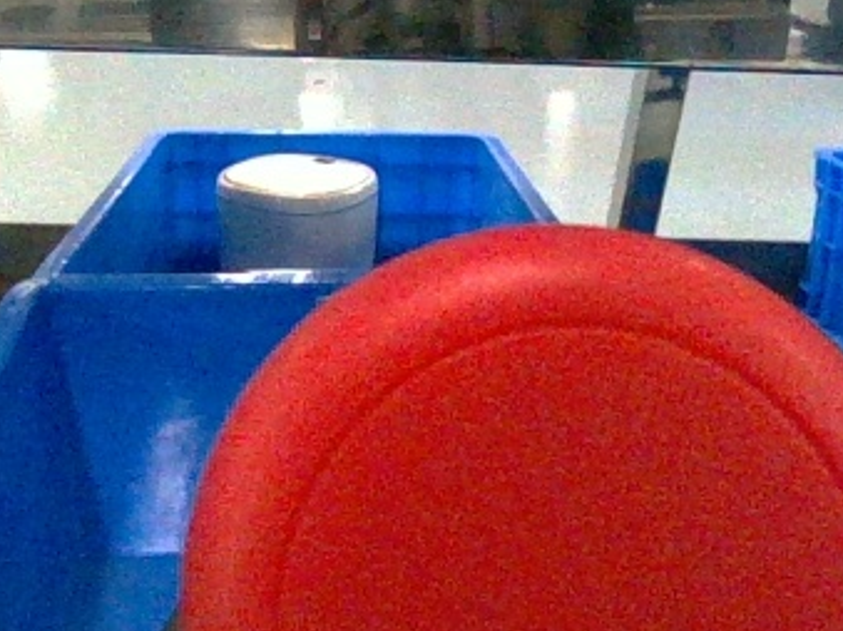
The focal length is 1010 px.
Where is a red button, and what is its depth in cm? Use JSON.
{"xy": [568, 547], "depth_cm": 6.1}
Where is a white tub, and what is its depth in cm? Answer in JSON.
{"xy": [297, 209], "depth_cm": 83.4}
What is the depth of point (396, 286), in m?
0.063
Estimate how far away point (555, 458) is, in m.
0.061
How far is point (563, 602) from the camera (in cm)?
6.2
